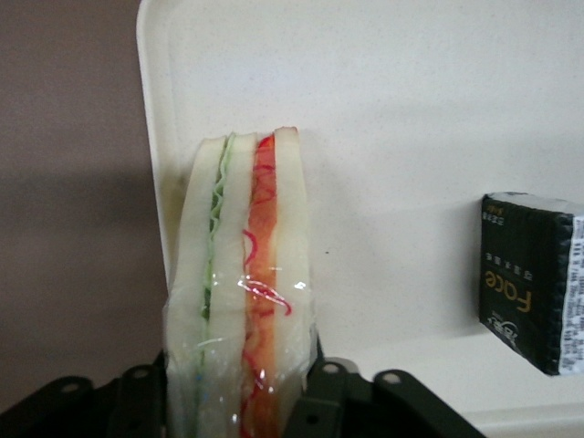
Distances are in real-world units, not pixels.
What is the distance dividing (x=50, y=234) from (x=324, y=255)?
0.142 metres

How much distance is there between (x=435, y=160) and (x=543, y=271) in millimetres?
71

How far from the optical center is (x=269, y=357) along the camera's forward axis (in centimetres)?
11.1

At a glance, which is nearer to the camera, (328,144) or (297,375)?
(297,375)

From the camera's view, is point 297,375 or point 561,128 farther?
point 561,128

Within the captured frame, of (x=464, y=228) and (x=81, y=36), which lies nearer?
(x=81, y=36)

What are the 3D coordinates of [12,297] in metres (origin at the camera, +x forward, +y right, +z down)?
(0.186, -0.149, 0.039)

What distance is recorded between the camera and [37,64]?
16.4cm

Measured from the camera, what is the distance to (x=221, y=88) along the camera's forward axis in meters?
0.169

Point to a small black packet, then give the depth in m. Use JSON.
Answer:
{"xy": [528, 278], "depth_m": 0.156}

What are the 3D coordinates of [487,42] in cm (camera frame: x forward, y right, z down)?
(17.2, 9.5, -8.9)

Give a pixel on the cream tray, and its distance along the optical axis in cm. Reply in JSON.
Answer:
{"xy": [411, 110], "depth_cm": 17.7}

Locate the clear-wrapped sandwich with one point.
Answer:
(242, 301)

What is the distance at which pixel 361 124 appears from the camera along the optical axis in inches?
6.97

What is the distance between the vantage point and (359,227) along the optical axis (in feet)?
0.617

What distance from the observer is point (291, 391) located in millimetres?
108

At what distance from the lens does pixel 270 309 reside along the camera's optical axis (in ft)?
0.387

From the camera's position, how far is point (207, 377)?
0.107m

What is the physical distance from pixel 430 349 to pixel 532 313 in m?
0.066

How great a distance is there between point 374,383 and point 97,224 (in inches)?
6.03
